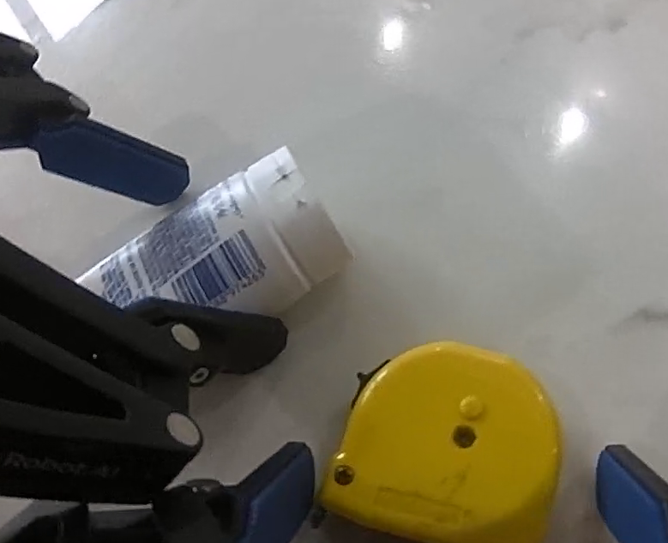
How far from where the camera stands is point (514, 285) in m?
0.179

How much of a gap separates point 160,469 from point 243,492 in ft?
0.049

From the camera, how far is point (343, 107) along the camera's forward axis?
0.219 m

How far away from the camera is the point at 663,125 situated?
0.195 m

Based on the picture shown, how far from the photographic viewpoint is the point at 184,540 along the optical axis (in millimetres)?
82

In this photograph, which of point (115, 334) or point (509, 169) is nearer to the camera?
point (115, 334)

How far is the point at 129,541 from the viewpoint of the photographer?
89 millimetres

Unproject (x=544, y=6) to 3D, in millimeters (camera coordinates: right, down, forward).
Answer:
(79, -106, 230)

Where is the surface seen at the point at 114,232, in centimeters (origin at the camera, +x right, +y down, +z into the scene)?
(-7.6, -1.4, 21.4)

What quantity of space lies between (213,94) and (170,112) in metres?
0.018

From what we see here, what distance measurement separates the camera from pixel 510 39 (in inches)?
8.77

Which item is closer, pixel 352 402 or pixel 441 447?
pixel 441 447

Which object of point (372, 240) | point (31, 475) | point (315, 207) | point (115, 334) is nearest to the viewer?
point (31, 475)

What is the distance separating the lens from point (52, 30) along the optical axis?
0.920 feet

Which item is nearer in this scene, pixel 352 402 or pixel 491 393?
pixel 491 393

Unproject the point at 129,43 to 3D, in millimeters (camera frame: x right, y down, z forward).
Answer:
(-93, -99, 261)

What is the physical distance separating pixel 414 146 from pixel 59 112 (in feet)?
0.366

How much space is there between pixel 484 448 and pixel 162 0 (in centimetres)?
24.3

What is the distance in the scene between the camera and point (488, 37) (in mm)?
225

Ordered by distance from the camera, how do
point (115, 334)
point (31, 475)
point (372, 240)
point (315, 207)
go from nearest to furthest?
point (31, 475)
point (115, 334)
point (315, 207)
point (372, 240)

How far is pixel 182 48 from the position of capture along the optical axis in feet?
0.825

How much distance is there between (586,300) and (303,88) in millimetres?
125

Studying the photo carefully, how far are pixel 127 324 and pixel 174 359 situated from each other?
0.012 m
